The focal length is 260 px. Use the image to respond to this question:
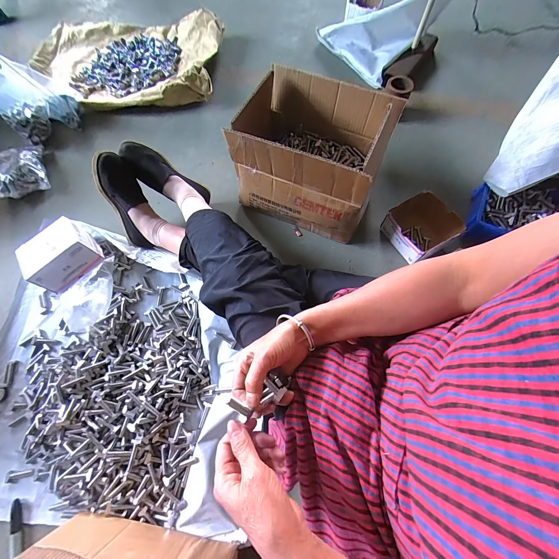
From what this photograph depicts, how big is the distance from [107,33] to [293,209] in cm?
115.9

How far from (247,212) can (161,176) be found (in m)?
0.242

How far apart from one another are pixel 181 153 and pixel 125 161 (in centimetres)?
28.2

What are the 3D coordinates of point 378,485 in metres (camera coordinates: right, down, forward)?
(0.104, 0.216, 0.272)

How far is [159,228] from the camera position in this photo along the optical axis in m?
0.658

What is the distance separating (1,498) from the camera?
0.548 metres

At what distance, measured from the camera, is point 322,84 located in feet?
1.942

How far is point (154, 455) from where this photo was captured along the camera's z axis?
555 mm

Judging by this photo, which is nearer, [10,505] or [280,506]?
[280,506]

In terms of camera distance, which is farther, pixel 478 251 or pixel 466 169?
pixel 466 169

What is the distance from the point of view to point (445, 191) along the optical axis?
2.739ft

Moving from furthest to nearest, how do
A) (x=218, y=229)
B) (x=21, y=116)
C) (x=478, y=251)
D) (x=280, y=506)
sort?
(x=21, y=116) → (x=218, y=229) → (x=478, y=251) → (x=280, y=506)

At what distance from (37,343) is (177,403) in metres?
0.402

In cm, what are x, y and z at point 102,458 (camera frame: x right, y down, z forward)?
(-36.6, 37.1, 53.7)

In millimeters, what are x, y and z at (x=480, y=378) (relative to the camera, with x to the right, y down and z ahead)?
(137, 68, 178)

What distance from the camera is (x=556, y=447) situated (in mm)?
128

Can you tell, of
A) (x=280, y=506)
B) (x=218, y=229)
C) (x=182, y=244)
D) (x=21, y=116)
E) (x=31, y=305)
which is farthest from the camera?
(x=21, y=116)

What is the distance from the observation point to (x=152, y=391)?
0.588m

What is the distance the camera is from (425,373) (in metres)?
0.247

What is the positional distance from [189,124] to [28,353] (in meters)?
0.826

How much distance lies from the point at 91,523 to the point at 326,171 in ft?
2.674

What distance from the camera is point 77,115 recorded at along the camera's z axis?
0.919 metres

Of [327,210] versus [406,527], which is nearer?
[406,527]
